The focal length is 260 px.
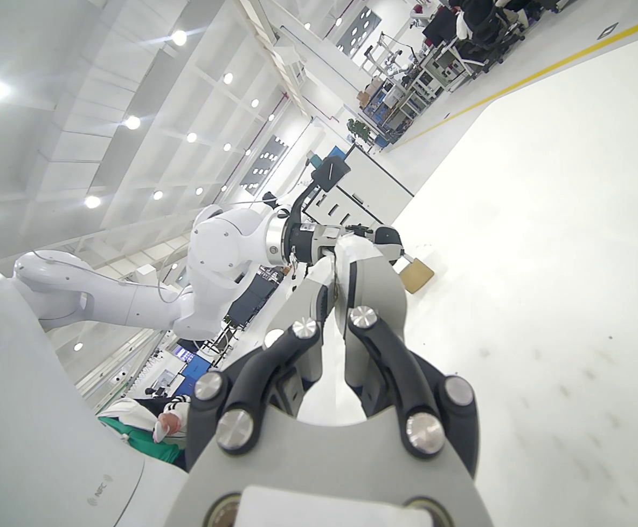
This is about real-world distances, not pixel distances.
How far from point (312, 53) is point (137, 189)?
429.2 cm

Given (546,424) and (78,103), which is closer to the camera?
(546,424)

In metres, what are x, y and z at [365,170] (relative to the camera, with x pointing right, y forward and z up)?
(0.465, 2.476, 0.918)

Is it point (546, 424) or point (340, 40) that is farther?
point (340, 40)

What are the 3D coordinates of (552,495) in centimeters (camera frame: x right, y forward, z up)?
(11.8, 11.4, -11.8)

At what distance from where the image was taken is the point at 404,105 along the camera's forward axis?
571.3cm

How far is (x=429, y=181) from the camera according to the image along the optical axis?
0.584 meters

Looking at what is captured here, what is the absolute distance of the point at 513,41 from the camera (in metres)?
3.303

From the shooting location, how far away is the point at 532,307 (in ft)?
0.625

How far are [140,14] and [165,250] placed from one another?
4537 mm

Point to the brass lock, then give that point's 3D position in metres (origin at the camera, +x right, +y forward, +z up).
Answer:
[415, 274], at (0.136, 0.355, -0.015)

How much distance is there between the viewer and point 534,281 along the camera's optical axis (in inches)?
7.99

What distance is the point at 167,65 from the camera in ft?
10.913

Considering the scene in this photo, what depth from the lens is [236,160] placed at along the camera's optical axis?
6.322m

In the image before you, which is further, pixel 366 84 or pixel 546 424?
pixel 366 84

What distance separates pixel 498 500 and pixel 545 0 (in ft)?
15.874

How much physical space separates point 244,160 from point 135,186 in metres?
2.642

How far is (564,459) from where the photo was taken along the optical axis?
12.0cm
